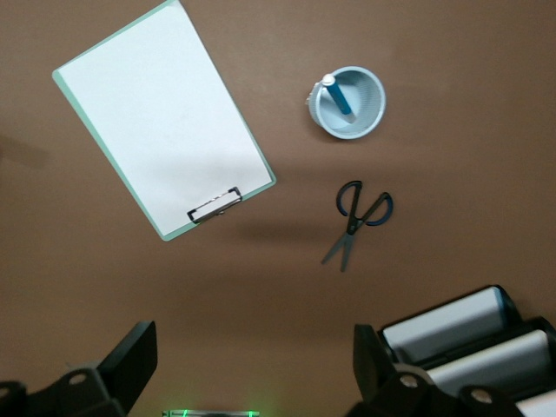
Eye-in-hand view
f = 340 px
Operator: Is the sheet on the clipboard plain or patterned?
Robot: Plain, with no visible marks
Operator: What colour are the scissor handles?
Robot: The scissor handles are dark, close to black or navy.
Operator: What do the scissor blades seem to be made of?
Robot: The blades seem to be made of metal.
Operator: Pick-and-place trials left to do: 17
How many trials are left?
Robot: 17 trials
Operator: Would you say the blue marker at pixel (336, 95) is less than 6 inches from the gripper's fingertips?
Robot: no
